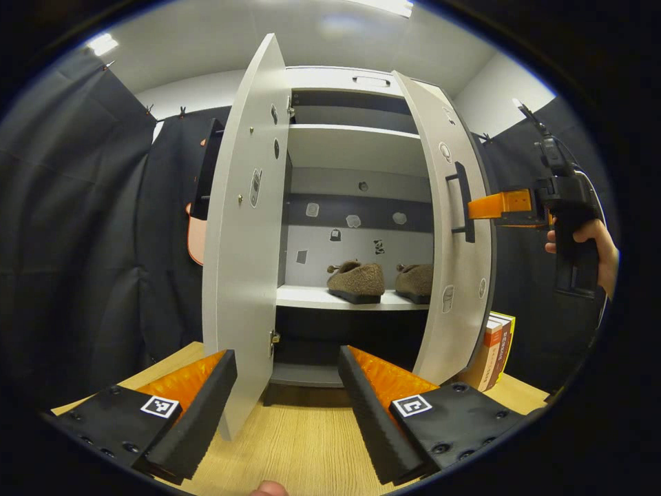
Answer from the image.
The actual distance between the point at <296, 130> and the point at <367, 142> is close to 20.1 cm.
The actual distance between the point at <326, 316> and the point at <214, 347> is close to 55.2 cm.
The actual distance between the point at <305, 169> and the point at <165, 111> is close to 119.3 cm.
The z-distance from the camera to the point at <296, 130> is 50.5 cm.
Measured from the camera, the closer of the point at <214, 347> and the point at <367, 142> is the point at <214, 347>.
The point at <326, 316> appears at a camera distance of 69.0 cm.
